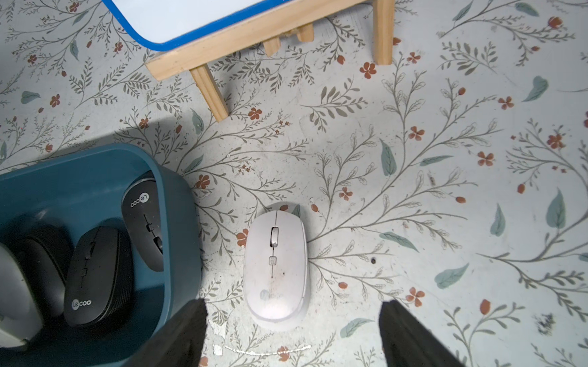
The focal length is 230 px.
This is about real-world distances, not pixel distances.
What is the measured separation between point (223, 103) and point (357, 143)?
14.4 cm

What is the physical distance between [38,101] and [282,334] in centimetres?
41.9

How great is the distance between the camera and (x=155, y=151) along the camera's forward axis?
0.867 ft

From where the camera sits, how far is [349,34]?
0.809 ft

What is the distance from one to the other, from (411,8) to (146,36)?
10.09 inches

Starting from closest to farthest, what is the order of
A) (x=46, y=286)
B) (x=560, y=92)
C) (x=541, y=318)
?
(x=541, y=318), (x=560, y=92), (x=46, y=286)

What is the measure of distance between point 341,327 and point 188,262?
149mm

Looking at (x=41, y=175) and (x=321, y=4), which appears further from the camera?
(x=41, y=175)

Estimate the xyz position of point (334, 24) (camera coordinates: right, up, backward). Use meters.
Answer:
(0.046, 0.165, -0.251)

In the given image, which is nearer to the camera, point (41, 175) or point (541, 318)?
point (541, 318)

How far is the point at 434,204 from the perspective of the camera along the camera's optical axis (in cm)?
20.8

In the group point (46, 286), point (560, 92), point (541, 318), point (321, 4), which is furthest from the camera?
point (46, 286)

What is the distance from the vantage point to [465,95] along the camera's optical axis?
217mm

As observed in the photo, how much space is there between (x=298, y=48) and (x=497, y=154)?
22.2cm

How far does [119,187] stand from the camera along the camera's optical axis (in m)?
0.257

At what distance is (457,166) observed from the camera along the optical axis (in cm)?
20.9

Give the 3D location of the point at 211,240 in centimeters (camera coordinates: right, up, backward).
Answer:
(-8.7, -5.6, -23.8)

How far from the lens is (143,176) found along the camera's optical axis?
22.8 cm

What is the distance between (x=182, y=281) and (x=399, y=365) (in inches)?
6.56

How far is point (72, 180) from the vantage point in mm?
230

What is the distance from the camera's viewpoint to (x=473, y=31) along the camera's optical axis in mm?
225

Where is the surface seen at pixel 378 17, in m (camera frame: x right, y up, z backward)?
(0.073, 0.134, -0.194)

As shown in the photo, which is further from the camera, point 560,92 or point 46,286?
point 46,286
